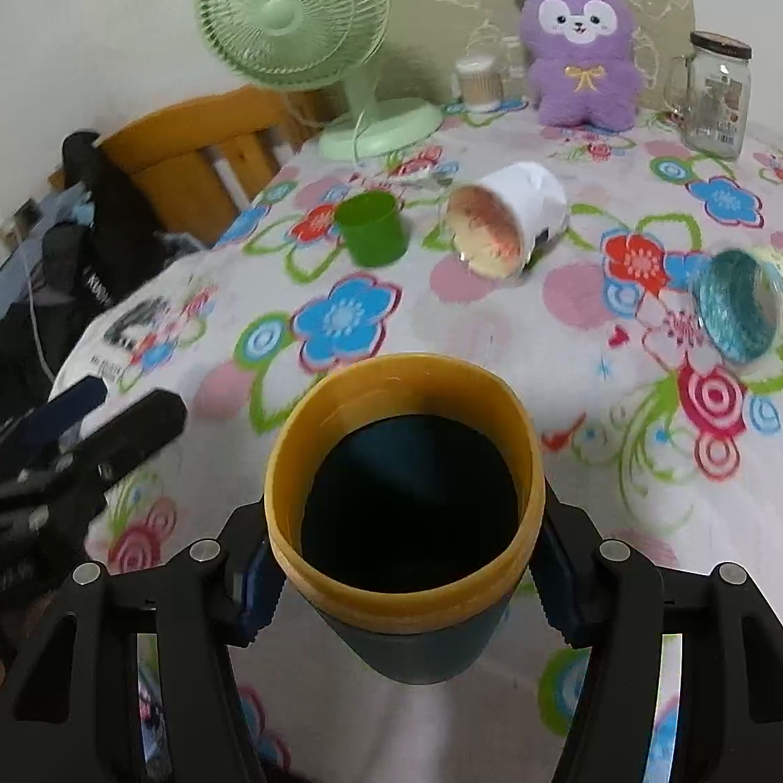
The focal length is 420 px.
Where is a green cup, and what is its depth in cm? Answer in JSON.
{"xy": [372, 228], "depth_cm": 30.8}
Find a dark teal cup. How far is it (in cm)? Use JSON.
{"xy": [414, 509], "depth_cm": 13.2}
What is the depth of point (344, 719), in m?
0.15
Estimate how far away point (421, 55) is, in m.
0.49
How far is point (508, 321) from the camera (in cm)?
27.4
